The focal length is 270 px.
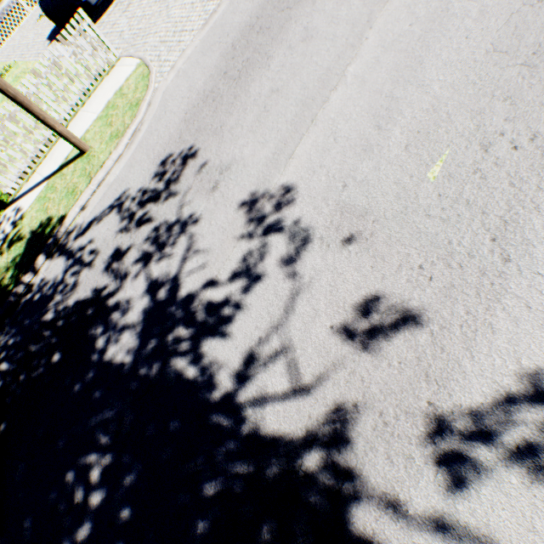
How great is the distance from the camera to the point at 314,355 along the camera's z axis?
9.93 ft

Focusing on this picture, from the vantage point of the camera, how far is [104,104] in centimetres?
749

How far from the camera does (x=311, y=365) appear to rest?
3.00 meters

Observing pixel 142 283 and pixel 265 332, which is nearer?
pixel 265 332

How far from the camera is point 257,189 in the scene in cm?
426

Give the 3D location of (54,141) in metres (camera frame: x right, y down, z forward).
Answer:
(-6.33, -3.81, 7.93)

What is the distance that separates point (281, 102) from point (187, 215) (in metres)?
2.57

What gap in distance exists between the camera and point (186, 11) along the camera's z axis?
768cm

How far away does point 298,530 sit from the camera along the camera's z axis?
8.28 ft

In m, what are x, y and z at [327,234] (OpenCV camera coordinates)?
(0.72, -0.49, 3.50)

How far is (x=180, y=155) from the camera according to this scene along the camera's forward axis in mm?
5402

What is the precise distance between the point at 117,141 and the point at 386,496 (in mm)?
7954

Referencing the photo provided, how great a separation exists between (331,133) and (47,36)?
18094 mm

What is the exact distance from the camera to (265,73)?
206 inches

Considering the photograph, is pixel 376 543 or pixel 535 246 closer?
pixel 376 543

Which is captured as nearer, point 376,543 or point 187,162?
point 376,543

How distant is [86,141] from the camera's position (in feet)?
23.3

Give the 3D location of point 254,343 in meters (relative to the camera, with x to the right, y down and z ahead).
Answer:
(-0.21, 0.88, 3.35)

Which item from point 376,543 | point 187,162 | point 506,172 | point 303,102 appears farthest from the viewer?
point 187,162

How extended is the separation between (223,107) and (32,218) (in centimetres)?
548

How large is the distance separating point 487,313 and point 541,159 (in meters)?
1.78

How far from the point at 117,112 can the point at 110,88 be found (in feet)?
4.92

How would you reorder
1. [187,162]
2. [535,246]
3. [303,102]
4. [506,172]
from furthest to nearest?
[187,162], [303,102], [506,172], [535,246]
